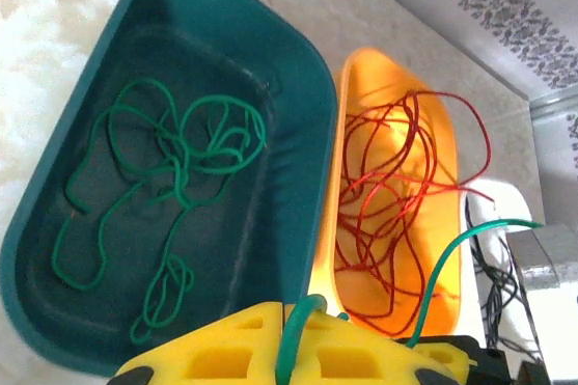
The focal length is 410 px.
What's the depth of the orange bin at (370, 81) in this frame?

Around 39.0 cm.

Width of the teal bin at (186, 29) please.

Around 16.2 cm.

